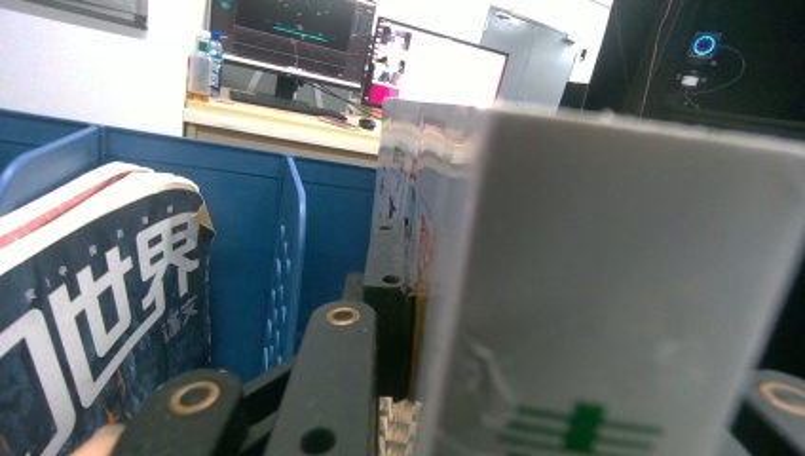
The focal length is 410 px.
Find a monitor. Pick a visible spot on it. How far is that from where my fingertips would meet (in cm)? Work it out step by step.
Where the fingertips would meet: pixel (438, 255), depth ≈ 11.4 cm
Monitor: pixel (428, 67), depth ≈ 178.5 cm
Forward = object depth - fingertip depth = 178.5 - 11.4 = 167.1 cm
Right of the fingertips ≈ 9.5 cm
Down from the fingertips ≈ -70.4 cm
Total distance = √(forward² + right² + down²) = √(167.1² + 9.5² + (-70.4)²) = 181.6 cm
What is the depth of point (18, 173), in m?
0.12
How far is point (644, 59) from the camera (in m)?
1.30
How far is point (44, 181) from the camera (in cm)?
13.5
